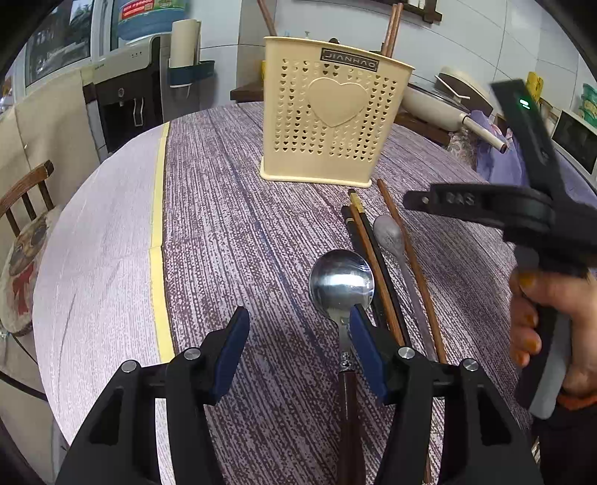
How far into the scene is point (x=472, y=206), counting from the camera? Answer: It's roughly 10.1 cm from the lens.
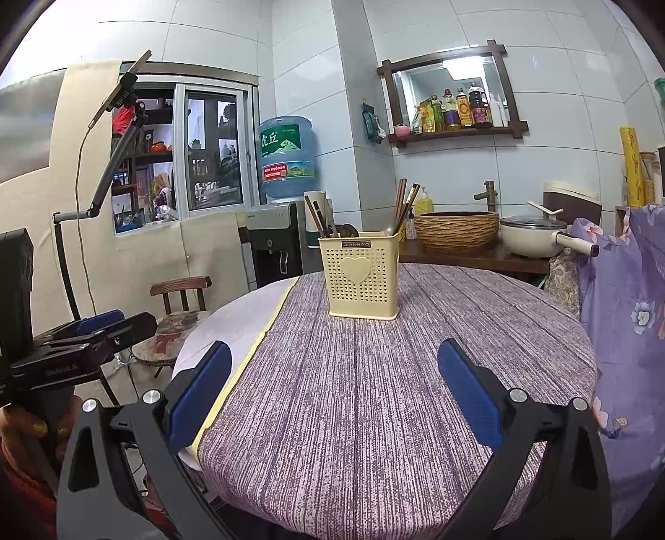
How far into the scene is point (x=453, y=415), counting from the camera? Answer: It's roughly 21.6 cm from the lens.
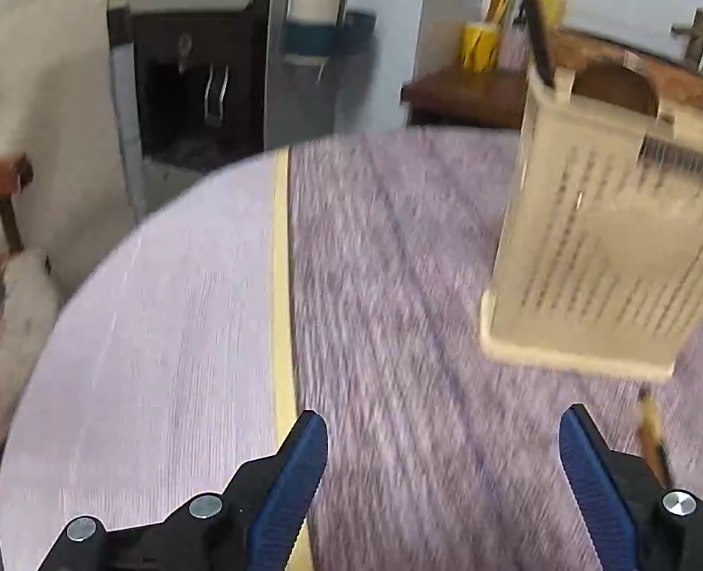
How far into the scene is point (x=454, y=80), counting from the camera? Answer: It's roughly 83.0 cm from the lens.
